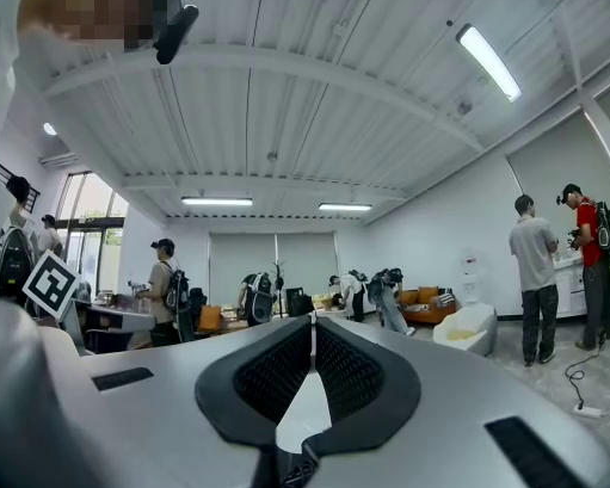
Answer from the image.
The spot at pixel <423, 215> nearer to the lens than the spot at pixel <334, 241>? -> Yes
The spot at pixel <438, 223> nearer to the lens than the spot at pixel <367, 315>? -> Yes
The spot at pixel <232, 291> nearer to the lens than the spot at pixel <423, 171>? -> No
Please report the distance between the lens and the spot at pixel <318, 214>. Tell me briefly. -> 459 centimeters from the camera.
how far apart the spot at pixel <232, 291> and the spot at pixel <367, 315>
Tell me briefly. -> Estimated: 347 centimeters.
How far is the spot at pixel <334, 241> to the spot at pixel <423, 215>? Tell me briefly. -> Estimated: 246 centimeters.
